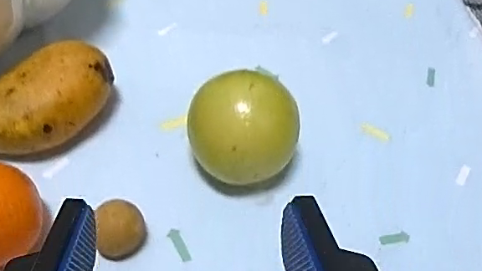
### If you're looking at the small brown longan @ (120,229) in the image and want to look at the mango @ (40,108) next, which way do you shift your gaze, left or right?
left

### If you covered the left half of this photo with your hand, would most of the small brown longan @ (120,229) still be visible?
no

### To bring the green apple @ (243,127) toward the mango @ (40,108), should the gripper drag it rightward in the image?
no

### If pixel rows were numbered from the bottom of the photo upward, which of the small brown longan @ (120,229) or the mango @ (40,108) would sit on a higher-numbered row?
the mango

